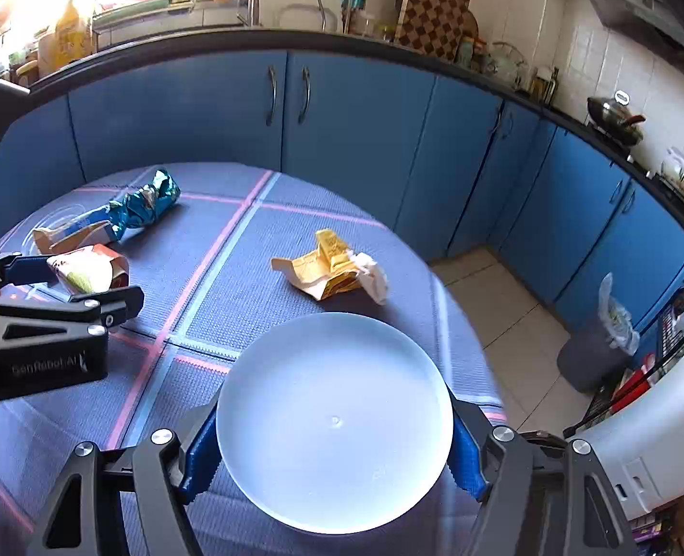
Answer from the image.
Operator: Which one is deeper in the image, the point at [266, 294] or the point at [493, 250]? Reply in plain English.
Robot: Between the point at [493, 250] and the point at [266, 294], the one lying at greater depth is the point at [493, 250].
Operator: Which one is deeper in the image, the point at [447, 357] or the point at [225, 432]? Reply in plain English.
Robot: Between the point at [225, 432] and the point at [447, 357], the one lying at greater depth is the point at [447, 357].
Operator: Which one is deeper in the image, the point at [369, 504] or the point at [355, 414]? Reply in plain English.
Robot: Between the point at [355, 414] and the point at [369, 504], the one lying at greater depth is the point at [355, 414].
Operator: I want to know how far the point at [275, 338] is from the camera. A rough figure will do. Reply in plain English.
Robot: From the viewpoint of this photo, the point at [275, 338] is 9 centimeters away.
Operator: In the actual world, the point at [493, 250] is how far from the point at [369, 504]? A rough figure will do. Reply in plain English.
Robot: Going straight from the point at [493, 250] to the point at [369, 504] covers 150 centimeters.
